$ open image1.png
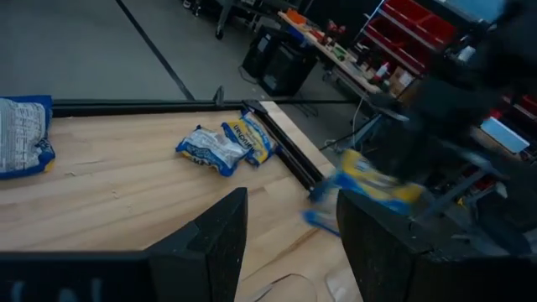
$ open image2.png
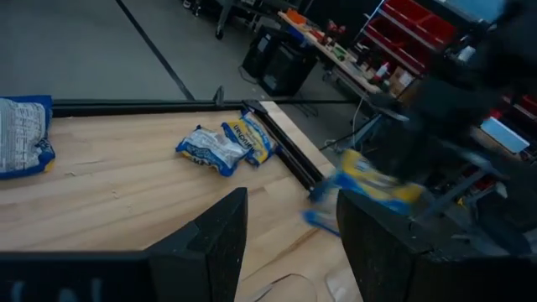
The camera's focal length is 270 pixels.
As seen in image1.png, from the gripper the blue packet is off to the left.
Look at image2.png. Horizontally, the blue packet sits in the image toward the left.
